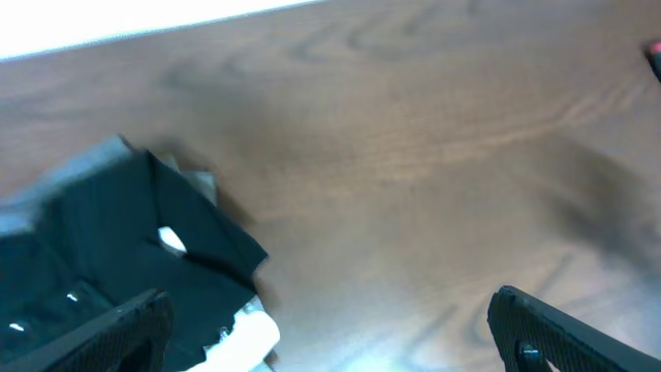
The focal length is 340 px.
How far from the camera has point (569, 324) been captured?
69 mm

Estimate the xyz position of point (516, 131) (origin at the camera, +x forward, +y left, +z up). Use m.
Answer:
(0.535, -0.295, 0.088)

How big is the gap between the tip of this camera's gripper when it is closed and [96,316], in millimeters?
263

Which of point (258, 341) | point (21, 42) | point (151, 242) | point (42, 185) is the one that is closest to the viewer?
point (151, 242)

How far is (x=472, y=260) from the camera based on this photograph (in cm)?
46.1

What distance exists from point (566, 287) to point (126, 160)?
0.567 m

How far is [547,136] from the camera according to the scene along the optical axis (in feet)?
1.765

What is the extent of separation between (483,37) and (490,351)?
50.6 cm

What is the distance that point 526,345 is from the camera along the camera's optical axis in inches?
3.20

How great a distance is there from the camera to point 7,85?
1.522 ft

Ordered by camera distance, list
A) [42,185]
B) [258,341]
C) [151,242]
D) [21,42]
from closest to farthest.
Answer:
[151,242]
[258,341]
[42,185]
[21,42]

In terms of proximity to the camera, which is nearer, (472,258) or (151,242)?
(151,242)

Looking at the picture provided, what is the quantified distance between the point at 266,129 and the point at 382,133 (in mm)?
172

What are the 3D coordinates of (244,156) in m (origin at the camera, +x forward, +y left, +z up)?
(0.471, 0.125, 0.042)

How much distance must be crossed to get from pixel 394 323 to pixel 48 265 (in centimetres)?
36.3

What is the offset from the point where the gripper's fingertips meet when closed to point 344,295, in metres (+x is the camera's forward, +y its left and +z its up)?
(0.334, -0.015, -0.105)

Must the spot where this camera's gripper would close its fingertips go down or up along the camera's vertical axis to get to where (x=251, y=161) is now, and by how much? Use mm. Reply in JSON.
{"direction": "up", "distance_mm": 68}

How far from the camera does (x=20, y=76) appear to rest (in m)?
0.470

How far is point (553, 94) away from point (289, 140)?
0.454 m

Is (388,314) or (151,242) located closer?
(151,242)

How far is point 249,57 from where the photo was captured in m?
0.521

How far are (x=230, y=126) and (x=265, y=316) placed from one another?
0.272 meters

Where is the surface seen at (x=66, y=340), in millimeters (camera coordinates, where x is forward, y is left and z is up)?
(64, 51, -30)

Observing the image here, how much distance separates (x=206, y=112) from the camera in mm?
485

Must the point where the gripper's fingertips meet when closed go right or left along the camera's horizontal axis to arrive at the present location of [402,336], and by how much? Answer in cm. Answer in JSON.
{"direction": "right", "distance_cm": 8.8}

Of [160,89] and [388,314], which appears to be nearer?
[388,314]

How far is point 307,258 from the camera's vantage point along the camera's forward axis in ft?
1.437
